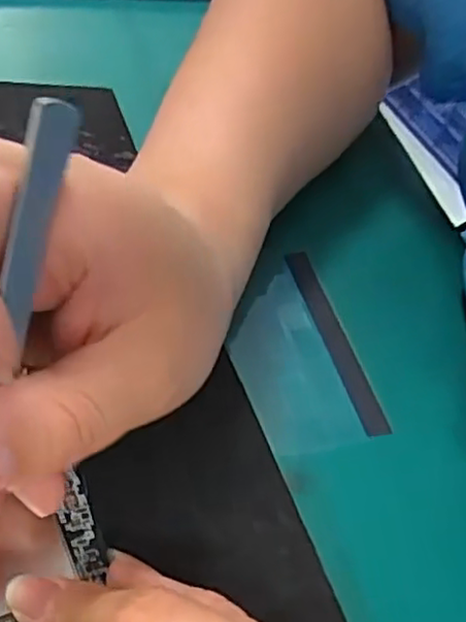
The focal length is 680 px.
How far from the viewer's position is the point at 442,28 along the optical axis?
0.31 metres

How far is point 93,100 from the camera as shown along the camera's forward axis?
321 millimetres

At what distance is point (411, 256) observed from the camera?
329 millimetres

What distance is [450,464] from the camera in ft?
0.87

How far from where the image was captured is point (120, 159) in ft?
0.98

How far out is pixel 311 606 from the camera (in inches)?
7.90

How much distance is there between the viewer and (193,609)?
0.14m

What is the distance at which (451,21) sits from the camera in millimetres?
302

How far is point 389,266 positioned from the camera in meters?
0.32
